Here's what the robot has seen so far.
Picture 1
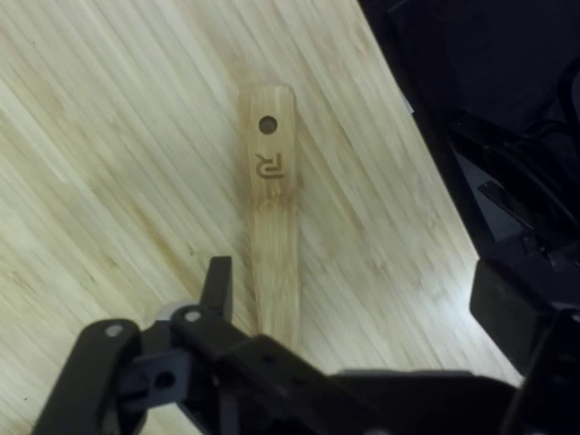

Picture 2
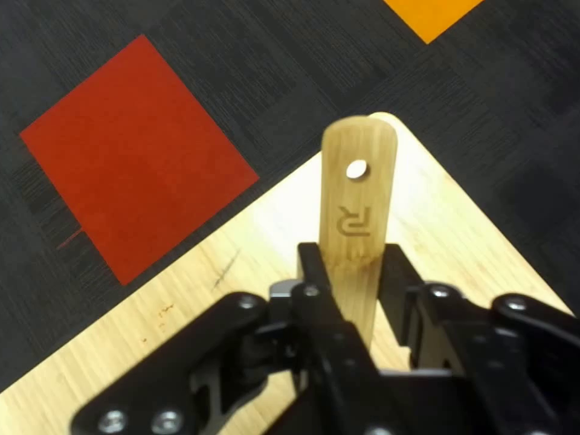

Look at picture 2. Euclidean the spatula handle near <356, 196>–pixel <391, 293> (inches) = 1.4
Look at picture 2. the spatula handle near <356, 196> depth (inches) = 6.2
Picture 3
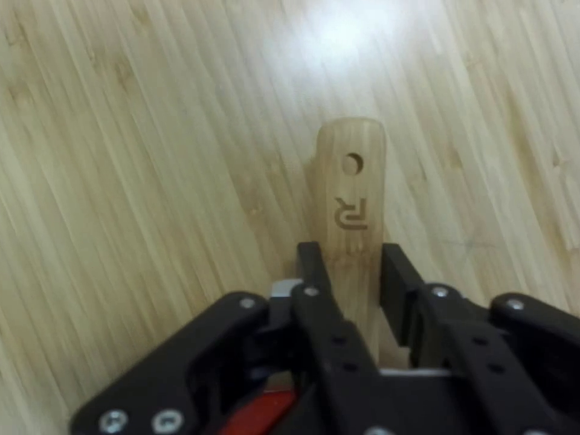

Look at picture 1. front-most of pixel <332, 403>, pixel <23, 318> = pixel <332, 403>
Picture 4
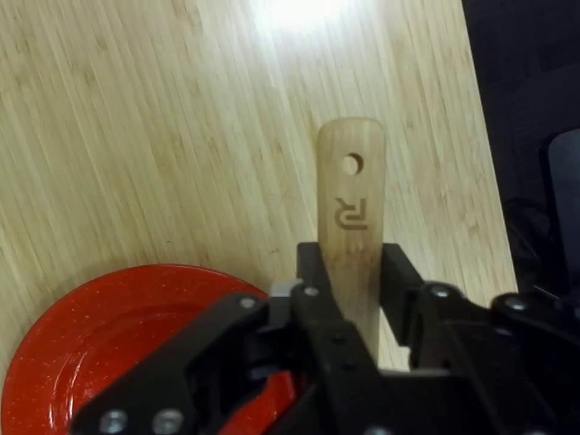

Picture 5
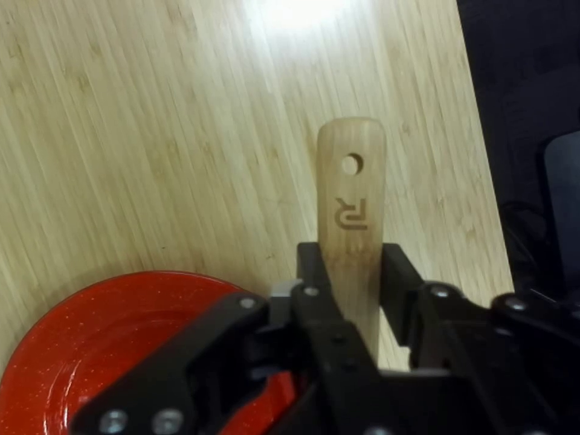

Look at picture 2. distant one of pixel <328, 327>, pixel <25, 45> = pixel <25, 45>
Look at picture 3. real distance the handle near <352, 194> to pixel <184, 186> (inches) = 3.0
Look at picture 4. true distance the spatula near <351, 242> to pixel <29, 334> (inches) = 11.0
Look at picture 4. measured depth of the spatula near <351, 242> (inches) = 6.3
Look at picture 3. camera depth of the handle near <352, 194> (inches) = 6.5
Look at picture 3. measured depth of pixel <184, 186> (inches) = 7.7
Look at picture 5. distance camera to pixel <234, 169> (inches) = 13.4
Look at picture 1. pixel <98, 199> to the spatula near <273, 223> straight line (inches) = 3.3
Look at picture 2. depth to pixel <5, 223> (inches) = 53.5
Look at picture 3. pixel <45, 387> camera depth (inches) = 8.0
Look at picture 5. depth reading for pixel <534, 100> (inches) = 48.3
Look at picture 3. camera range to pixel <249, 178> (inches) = 7.7
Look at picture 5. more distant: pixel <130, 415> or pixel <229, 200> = pixel <229, 200>
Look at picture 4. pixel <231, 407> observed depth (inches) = 4.3
